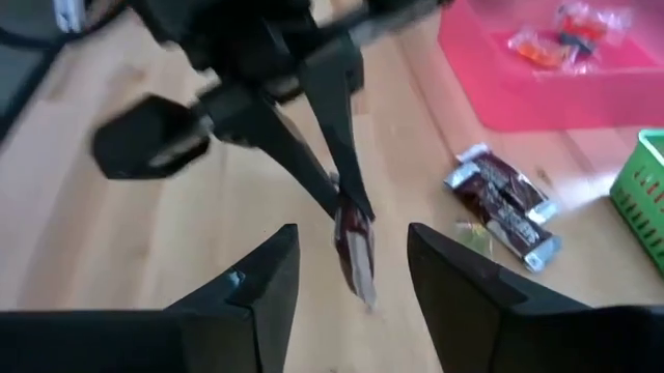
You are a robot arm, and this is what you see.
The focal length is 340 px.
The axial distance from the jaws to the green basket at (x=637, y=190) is 122 mm.
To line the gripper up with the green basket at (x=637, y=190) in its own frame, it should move 204 mm to the right and 30 mm down.
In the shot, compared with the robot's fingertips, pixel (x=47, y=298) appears lower.
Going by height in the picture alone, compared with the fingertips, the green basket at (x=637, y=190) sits higher.
